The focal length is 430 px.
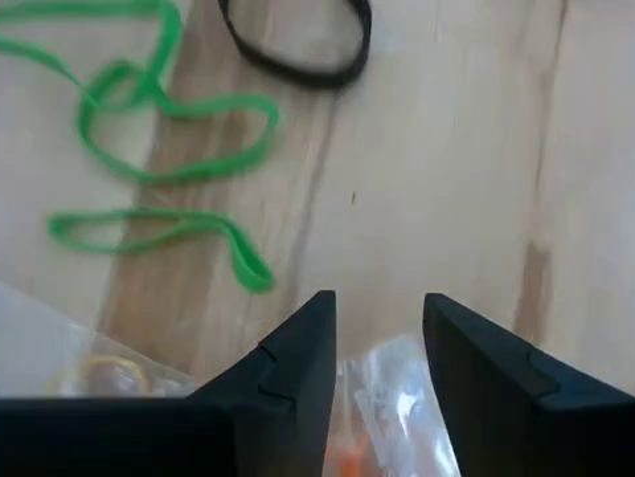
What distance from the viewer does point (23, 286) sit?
0.146 m

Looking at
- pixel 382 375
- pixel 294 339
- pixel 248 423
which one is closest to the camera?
pixel 248 423

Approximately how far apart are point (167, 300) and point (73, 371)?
0.037 meters

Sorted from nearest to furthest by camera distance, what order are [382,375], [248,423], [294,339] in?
[248,423] → [294,339] → [382,375]

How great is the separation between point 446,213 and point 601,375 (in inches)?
2.95

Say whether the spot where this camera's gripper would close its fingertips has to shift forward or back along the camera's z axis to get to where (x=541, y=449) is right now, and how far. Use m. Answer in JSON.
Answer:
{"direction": "back", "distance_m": 0.055}

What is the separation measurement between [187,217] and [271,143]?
38mm

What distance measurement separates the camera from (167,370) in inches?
5.55

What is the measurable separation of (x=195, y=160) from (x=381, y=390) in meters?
0.099

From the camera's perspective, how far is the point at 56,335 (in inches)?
5.64

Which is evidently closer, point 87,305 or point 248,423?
point 248,423

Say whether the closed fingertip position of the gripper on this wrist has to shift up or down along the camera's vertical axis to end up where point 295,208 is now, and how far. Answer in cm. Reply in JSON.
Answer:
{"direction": "up", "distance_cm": 3.0}

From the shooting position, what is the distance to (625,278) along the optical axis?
0.140 meters

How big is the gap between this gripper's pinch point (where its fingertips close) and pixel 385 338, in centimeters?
3.5

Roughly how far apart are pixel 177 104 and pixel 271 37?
1.62 inches

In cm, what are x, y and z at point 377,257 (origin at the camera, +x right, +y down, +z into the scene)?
(2.1, 0.6, 14.4)

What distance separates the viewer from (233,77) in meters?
0.154

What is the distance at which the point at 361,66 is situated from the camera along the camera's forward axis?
15.1cm

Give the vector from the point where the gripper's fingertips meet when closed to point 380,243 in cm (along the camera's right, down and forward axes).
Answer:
(0.4, -1.8, 3.6)

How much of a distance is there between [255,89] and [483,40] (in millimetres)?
85

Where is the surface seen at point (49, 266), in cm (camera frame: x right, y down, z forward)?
(-8.8, 0.9, 14.6)

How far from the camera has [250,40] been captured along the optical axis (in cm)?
15.6

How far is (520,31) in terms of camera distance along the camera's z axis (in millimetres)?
154

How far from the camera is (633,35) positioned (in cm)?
15.2

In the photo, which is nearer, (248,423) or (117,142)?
(248,423)

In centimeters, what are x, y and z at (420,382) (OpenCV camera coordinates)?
(3.4, 4.7, 13.8)

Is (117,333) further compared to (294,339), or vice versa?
(117,333)
